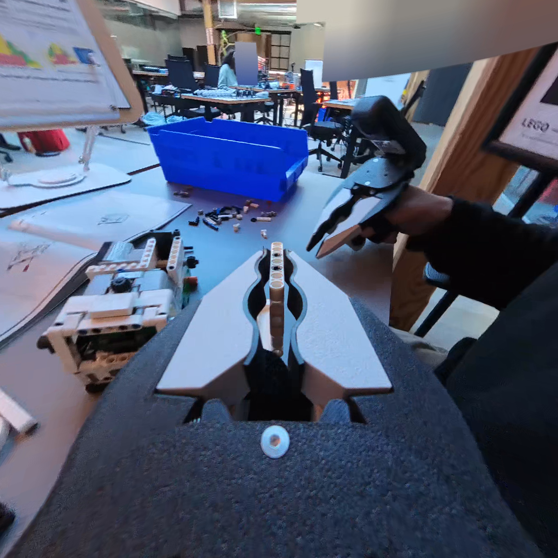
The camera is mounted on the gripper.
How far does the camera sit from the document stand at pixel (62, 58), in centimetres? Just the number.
38.0
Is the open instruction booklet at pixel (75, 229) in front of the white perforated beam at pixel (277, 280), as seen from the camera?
No
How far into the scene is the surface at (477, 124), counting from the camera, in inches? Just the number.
22.3
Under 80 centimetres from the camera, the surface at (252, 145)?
Yes
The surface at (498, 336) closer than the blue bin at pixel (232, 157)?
Yes
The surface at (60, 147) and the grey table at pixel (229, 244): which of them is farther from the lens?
surface at (60, 147)
